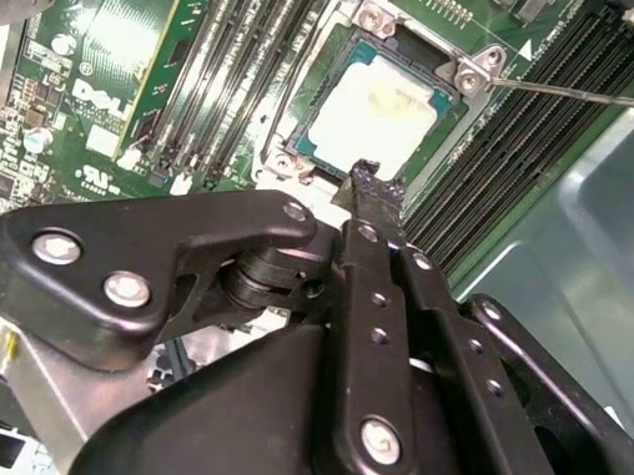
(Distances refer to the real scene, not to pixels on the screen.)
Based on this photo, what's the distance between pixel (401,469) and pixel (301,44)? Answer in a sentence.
The distance is about 16.8 cm.

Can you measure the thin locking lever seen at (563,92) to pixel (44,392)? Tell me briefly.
Roughly 16.0 cm.

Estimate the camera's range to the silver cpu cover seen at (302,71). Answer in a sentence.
I'd estimate 19.7 cm.

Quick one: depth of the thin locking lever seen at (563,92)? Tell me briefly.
Looks like 15.6 cm.

